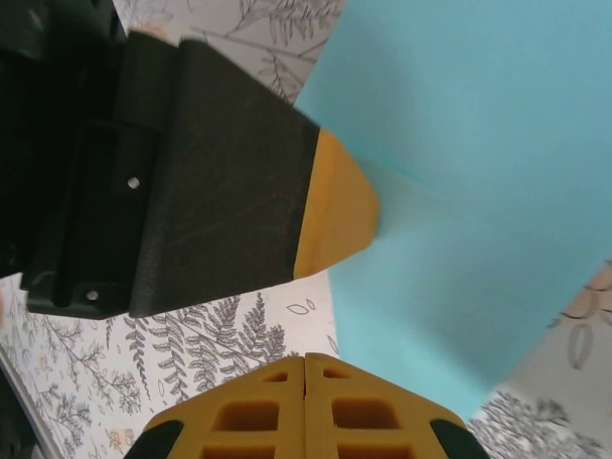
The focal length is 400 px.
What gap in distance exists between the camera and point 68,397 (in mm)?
256

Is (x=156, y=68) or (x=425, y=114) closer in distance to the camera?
(x=156, y=68)

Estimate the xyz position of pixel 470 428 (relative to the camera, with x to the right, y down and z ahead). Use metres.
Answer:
(0.046, 0.056, 0.110)

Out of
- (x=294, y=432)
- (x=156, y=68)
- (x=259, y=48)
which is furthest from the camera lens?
(x=259, y=48)

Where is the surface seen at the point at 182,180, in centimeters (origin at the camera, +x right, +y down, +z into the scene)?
(-2.5, -1.0, 8.1)

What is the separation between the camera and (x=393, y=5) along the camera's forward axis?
119 mm

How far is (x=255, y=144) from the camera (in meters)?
0.085

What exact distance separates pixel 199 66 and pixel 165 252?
0.126ft

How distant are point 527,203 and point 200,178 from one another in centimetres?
8.0

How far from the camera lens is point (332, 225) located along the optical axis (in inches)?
3.79

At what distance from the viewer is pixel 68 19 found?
0.062 metres

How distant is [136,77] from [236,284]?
0.158ft

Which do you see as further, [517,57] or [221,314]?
[221,314]

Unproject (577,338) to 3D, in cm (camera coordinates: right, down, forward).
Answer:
(6.5, 2.6, 9.5)

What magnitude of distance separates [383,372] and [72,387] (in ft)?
0.732

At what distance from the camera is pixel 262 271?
88 mm

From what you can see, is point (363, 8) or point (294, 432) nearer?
point (294, 432)

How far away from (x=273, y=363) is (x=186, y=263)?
2.8 centimetres

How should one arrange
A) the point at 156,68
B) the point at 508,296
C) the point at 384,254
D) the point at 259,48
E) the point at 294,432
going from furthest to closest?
the point at 259,48
the point at 384,254
the point at 508,296
the point at 156,68
the point at 294,432

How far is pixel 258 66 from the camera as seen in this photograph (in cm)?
15.0

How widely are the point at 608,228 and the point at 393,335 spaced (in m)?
0.063

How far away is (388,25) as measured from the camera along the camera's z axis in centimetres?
12.0

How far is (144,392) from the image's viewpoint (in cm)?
20.4
